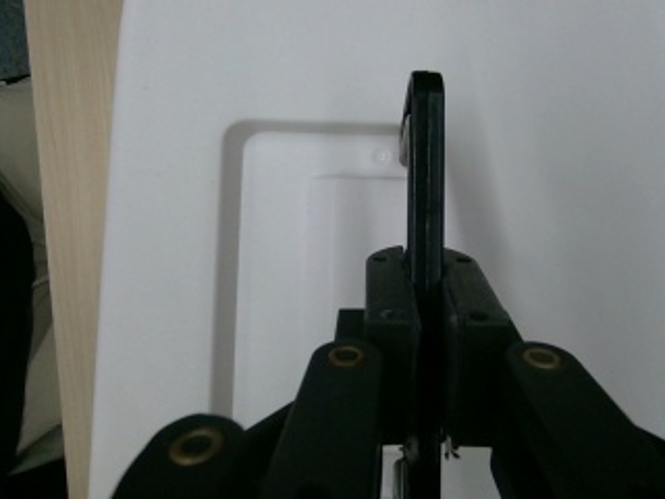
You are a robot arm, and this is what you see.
What distance is pixel 90,308 from the camera at?
[1] 34.7 cm [2] 54.1 cm
Answer:
[1]
What distance is the handle at 424,156 from the camera at?
[1] 19.3 cm [2] 9.3 cm
Answer:
[2]
What distance is pixel 533,404 from the camera at?
[1] 14.7 cm [2] 9.3 cm [3] 3.8 cm [4] 5.9 cm
Answer:
[4]
What distance is pixel 150,127 from the camera at?
[1] 19.0 cm [2] 9.7 cm
Answer:
[1]
What distance is pixel 366,448 from the camera at?
[1] 10.1 cm [2] 2.9 cm [3] 5.4 cm
Answer:
[3]
What distance is pixel 71,383 from the camera at?
[1] 21.1 cm [2] 34.0 cm [3] 54.9 cm [4] 13.0 cm
Answer:
[2]
Under 10 cm from the camera, pixel 547,171?
[1] Yes [2] No
Answer:
[2]
Measure how far pixel 150,127 and the handle at 424,156 are from each other.
[1] 4.3 cm [2] 13.7 cm [3] 2.4 cm [4] 7.7 cm
Answer:
[2]
